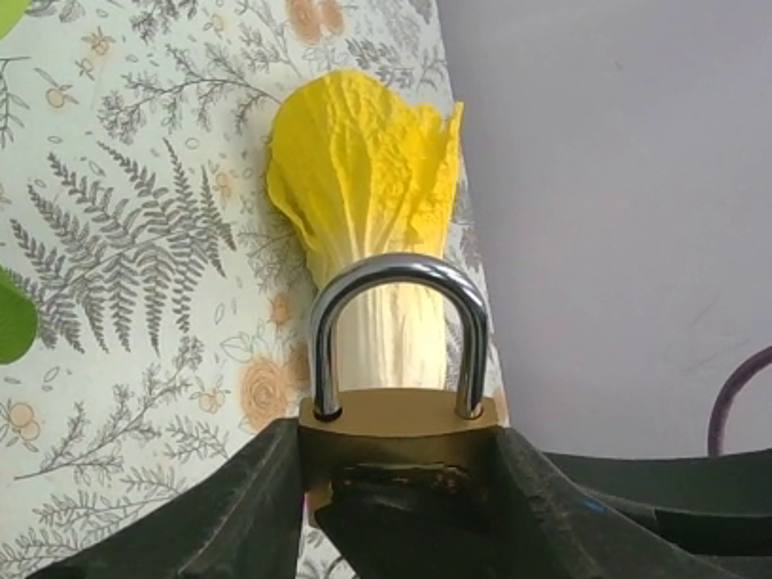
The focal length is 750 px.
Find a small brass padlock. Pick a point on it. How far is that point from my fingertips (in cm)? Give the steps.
Where the fingertips would meet: pixel (396, 441), depth ≈ 14.9 cm
Small brass padlock: pixel (386, 430), depth ≈ 13.2 cm
Forward = object depth − fingertip depth = 13.2 − 14.9 = -1.7 cm
Right of the fingertips ≈ -0.2 cm
Down from the fingertips ≈ -0.4 cm
Total distance = √(forward² + right² + down²) = √((-1.7)² + (-0.2)² + (-0.4)²) = 1.8 cm
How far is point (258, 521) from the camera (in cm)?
9.4
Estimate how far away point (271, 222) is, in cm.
45.1
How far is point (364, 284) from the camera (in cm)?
12.3
